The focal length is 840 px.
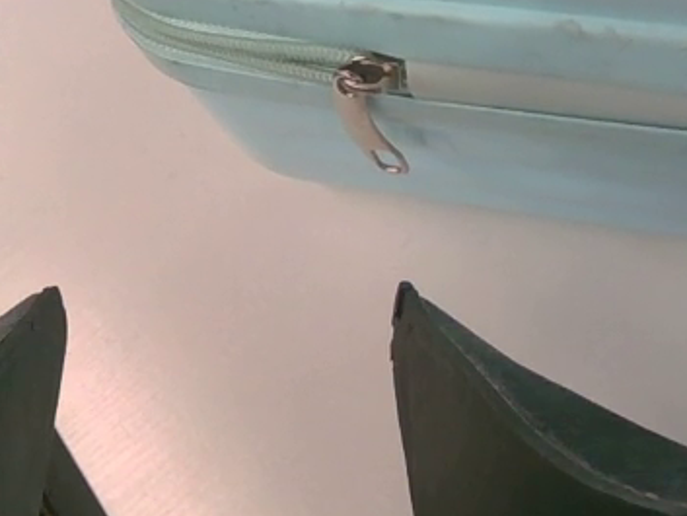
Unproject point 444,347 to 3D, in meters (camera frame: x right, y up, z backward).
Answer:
(0.013, -0.012, -0.119)

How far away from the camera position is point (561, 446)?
0.087 meters

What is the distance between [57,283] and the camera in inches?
13.69

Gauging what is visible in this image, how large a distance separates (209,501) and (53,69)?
0.211m

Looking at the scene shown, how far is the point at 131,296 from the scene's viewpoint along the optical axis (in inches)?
13.27

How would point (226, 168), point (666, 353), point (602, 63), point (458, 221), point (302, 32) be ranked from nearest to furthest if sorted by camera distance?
point (602, 63)
point (302, 32)
point (666, 353)
point (458, 221)
point (226, 168)

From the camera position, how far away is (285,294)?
322 mm

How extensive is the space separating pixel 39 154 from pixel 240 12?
20.9cm

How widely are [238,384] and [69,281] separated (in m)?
0.090

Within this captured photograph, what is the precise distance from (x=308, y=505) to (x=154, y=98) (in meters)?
0.183

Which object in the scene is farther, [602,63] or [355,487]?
[355,487]

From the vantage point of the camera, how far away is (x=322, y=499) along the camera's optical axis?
298 millimetres

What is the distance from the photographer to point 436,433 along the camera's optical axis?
0.394ft

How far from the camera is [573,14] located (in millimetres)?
163

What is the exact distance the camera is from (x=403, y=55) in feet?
0.623

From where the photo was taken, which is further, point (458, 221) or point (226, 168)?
point (226, 168)

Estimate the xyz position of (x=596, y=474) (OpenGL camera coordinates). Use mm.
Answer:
(22, -19, -78)

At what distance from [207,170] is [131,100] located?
0.054 m

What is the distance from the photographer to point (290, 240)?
0.328 meters

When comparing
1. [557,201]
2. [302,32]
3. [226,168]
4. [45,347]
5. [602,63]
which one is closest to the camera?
[45,347]

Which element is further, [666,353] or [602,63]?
[666,353]

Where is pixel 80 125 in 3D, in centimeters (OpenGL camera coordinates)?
(-11.9, 6.0, -36.7)

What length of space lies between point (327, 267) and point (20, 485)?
0.212 meters
